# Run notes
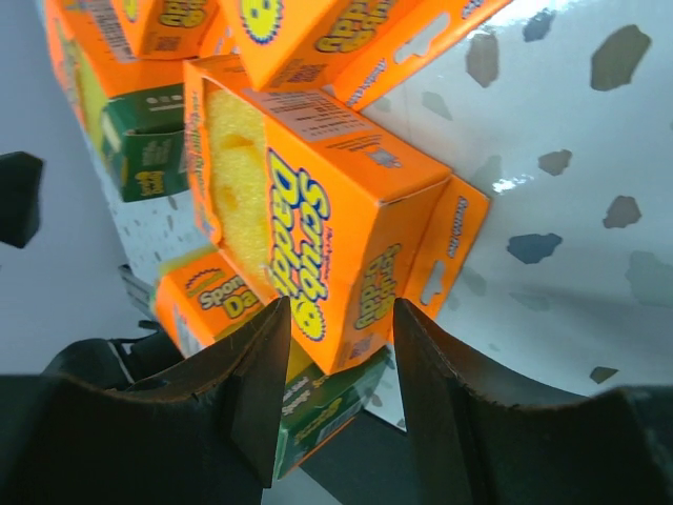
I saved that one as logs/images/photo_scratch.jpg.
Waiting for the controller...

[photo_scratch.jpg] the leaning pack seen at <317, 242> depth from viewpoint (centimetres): 16.5
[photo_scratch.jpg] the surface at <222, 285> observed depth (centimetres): 22.9
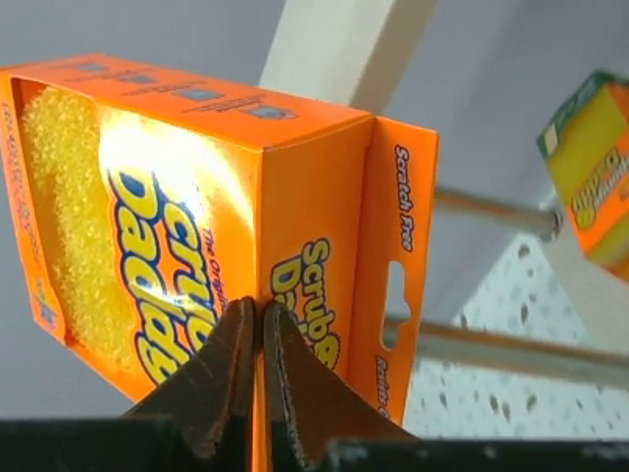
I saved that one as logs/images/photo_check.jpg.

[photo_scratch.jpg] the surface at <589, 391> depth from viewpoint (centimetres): 14.6
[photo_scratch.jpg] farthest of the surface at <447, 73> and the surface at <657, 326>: surface at <447, 73>
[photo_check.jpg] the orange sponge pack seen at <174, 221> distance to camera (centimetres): 15.6
